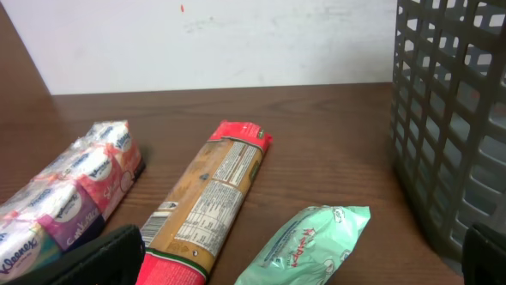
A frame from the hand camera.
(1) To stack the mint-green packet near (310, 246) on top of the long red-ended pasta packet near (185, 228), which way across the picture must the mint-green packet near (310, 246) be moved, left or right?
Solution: left
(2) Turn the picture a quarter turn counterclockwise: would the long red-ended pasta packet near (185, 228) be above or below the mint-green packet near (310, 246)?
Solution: below
